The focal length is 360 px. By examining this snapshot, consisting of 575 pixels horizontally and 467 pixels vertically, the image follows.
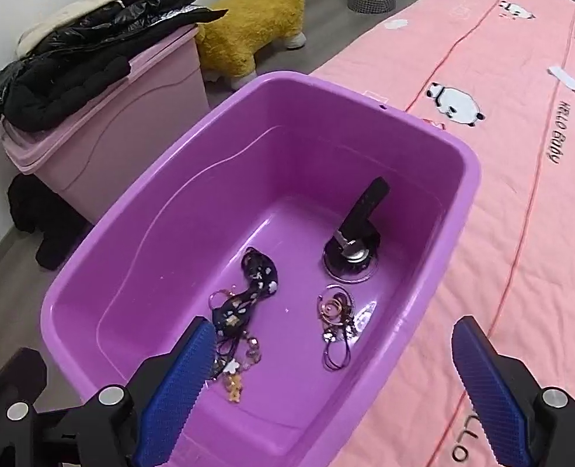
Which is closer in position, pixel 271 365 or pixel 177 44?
pixel 271 365

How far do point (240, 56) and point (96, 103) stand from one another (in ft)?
2.170

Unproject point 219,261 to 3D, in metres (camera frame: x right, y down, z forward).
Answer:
(-0.086, 0.035, 0.443)

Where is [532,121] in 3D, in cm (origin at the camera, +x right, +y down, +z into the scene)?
(43.7, -20.8, 51.6)

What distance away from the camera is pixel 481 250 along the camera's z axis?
0.417 m

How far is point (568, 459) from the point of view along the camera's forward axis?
0.155 feet

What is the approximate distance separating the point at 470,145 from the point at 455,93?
0.131m

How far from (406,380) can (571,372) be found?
220mm

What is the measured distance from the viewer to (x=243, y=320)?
0.383 metres

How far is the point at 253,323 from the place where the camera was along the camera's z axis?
16.19 inches

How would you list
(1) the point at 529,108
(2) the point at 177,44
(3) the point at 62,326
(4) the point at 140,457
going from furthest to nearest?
(2) the point at 177,44 > (1) the point at 529,108 > (3) the point at 62,326 > (4) the point at 140,457

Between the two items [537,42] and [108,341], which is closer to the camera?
[108,341]

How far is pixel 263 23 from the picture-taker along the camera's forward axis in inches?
50.12

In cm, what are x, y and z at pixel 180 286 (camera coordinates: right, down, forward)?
(-12.4, 6.0, 39.7)

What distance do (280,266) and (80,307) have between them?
0.246 m

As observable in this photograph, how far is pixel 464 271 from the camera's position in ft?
1.339

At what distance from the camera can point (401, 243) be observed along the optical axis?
1.400 feet

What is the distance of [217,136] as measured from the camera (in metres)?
0.345

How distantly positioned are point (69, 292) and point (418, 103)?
57.1 cm

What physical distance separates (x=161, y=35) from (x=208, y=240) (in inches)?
31.76

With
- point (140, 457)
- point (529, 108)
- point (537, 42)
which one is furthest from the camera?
point (537, 42)

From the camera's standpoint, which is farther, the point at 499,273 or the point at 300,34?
the point at 300,34

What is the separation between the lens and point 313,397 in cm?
36.2
